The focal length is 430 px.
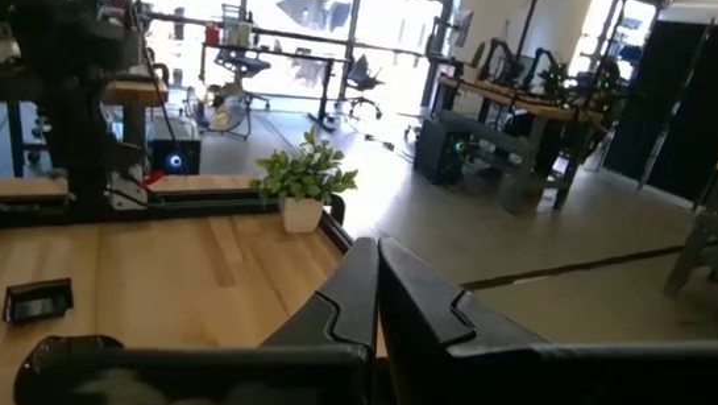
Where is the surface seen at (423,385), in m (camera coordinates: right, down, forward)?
(0.011, 0.031, 0.073)

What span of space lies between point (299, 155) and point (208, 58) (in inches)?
151.42

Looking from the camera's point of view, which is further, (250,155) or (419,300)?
(250,155)

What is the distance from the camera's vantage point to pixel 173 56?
4.00 m

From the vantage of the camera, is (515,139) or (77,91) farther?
(515,139)

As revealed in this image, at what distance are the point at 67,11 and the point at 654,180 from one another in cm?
528.6

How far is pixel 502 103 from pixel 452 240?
1.19 m

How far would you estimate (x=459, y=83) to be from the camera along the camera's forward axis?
143.22 inches

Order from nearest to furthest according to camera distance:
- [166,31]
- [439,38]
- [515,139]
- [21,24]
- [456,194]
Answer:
[21,24] → [515,139] → [456,194] → [166,31] → [439,38]

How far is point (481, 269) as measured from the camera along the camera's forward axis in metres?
2.55

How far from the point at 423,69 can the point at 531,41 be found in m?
1.60

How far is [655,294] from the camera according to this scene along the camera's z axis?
2.64 metres

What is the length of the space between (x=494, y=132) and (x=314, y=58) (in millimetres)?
2283

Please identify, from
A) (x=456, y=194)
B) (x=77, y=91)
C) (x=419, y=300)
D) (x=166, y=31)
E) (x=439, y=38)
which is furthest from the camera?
(x=439, y=38)

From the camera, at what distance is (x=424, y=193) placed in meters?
3.53

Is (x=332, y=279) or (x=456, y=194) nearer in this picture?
(x=332, y=279)

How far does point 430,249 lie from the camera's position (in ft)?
8.72

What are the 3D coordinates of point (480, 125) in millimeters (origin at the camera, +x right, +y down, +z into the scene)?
(1009, -640, 3582)

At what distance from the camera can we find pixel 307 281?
2.012ft

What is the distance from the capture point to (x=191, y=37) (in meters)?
4.01

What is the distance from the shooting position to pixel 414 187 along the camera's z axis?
3.62 meters

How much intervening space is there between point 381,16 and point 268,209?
4.71 metres

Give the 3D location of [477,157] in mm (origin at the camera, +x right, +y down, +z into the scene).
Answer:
(1037, -395, 3775)
